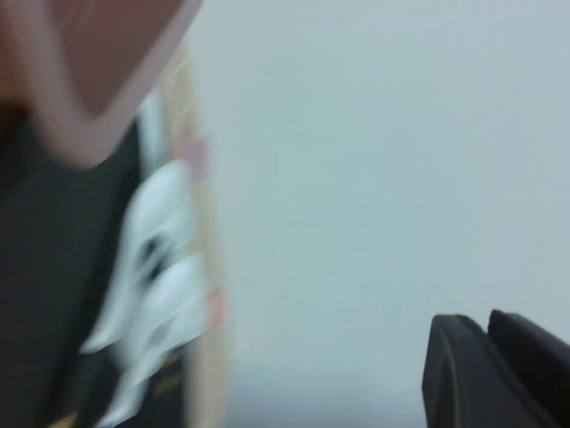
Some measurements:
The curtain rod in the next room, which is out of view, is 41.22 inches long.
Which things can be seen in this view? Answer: Pale surface, white objects, pinkish-beige object, dark gripper fingers
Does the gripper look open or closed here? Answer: Closed, or nearly so
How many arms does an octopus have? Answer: An octopus has eight arms.
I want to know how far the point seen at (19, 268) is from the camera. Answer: approximately 12.5 inches
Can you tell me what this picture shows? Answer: It is a blurry close-up of a plain pale surface, with white objects against a dark area, a pinkish-beige object and dark gripper fingers at the edges.
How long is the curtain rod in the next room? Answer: 41.22 inches
